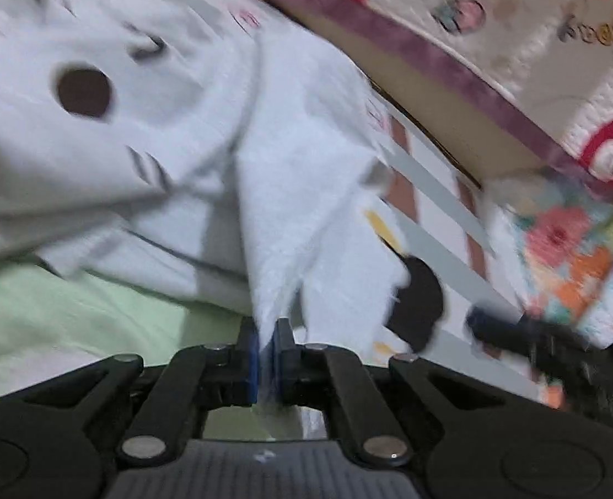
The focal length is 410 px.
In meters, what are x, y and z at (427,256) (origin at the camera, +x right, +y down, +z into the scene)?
(0.153, 0.009, 0.503)

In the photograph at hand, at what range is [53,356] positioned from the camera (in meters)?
0.176

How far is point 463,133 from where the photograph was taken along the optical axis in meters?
0.679

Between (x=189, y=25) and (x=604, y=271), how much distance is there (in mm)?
871

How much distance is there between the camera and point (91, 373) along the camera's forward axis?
8.2cm

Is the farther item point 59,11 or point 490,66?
point 490,66

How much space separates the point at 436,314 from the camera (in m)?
0.464

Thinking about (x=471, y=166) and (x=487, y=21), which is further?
(x=471, y=166)

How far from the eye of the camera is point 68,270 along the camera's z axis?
0.650 feet

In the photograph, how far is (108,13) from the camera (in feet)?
0.836

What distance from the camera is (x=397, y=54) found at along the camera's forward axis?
1.849 feet

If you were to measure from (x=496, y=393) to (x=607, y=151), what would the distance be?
0.803m

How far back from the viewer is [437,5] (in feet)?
1.619

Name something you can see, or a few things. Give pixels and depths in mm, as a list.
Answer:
- striped sheet [429, 189]: 589 mm
- light green sheet [10, 333]: 164 mm
- flowered cover [589, 255]: 737 mm
- pale grey sweatshirt [125, 112]: 244 mm

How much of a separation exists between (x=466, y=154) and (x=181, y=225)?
2.028ft

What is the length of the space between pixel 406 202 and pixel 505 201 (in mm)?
378

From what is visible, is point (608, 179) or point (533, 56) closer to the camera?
point (533, 56)

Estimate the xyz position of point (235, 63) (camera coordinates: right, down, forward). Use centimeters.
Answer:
(-5.5, -15.1, 30.5)
